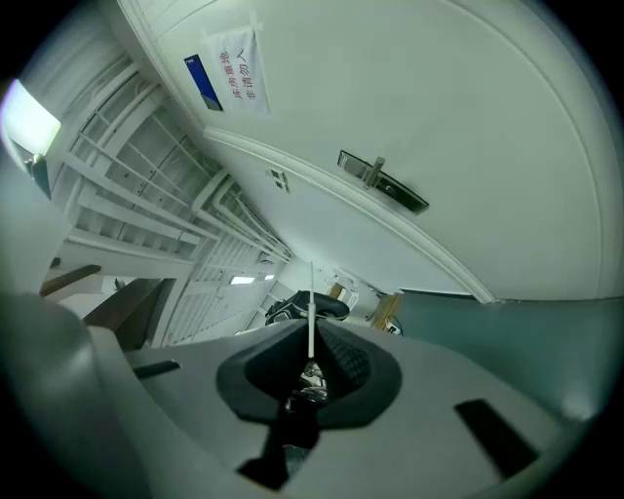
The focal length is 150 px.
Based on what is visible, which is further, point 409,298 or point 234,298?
point 234,298

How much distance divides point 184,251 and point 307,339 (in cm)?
201.6

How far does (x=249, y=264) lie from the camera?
3.45 m

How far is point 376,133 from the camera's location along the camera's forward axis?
0.954 ft

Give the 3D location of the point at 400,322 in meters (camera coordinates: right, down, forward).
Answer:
(0.873, 0.747, 1.292)

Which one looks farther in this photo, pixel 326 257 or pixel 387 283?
pixel 326 257

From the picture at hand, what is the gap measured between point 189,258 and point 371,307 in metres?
2.75

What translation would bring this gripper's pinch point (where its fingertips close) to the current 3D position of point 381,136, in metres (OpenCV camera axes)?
(0.172, -0.330, 0.187)

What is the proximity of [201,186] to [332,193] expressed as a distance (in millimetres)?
1442

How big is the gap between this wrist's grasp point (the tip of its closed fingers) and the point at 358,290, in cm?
239.8

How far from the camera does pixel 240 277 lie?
290.5 centimetres

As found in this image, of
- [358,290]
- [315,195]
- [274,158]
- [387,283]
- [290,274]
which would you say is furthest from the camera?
[290,274]

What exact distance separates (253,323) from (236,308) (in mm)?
1611

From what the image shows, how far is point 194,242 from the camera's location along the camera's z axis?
133.8 centimetres

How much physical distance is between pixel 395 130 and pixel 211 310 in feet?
11.97

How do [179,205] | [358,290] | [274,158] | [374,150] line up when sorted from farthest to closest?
[358,290], [179,205], [274,158], [374,150]

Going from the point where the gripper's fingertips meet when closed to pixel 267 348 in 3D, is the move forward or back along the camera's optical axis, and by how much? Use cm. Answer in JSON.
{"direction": "back", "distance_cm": 4.1}

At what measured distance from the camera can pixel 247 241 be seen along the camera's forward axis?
92.27 inches

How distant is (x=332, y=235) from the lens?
1212 mm

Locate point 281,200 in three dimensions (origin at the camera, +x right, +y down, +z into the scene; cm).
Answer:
(-26.8, -39.1, 113.2)

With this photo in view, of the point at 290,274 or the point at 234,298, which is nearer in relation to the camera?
the point at 234,298

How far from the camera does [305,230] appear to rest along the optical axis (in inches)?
62.02

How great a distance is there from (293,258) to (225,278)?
2.38m

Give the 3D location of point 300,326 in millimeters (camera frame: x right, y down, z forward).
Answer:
(-10, 55, 96)

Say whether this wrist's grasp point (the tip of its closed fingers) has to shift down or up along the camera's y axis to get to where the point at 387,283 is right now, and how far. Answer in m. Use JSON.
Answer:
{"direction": "down", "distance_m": 0.343}

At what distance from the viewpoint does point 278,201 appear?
47.16 inches

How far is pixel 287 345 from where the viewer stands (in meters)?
0.08
